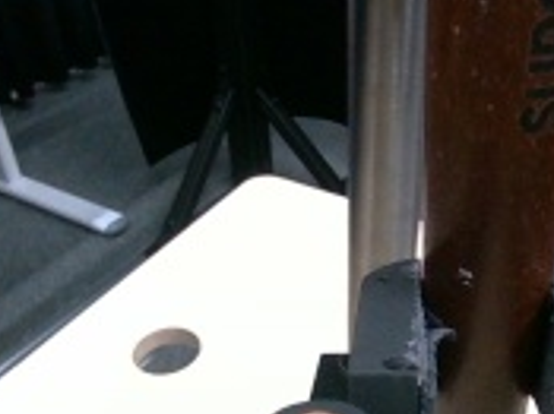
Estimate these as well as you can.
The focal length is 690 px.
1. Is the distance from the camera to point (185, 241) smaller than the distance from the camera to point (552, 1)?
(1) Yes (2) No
2
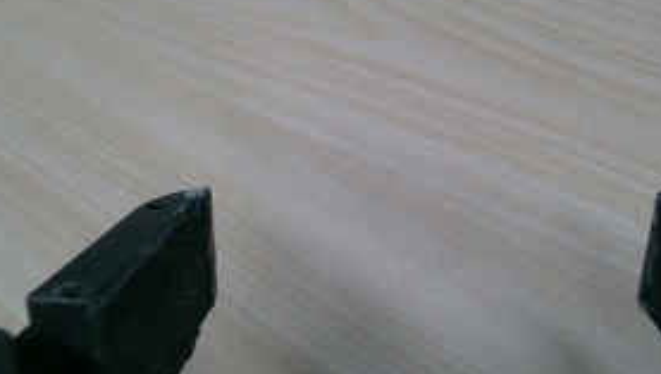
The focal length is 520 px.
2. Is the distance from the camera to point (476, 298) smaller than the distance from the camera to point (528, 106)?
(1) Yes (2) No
1
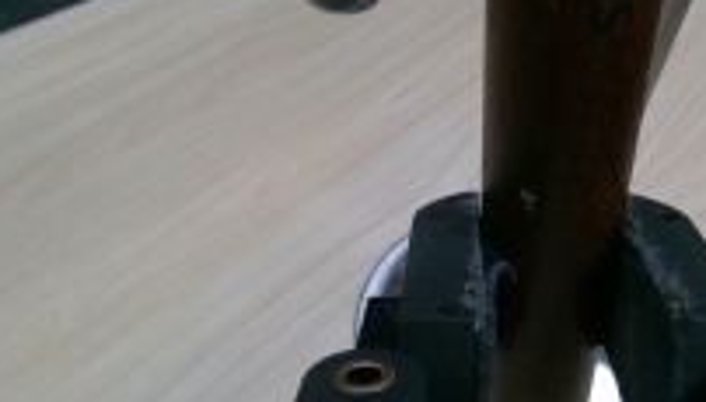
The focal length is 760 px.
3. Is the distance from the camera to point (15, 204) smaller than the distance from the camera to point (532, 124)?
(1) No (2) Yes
1
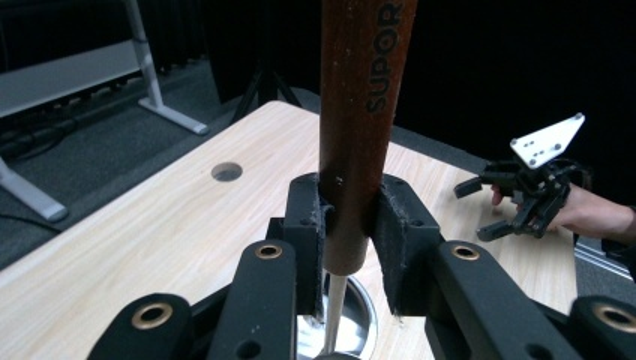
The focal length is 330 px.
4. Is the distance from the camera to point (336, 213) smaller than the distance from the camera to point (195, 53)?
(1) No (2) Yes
2
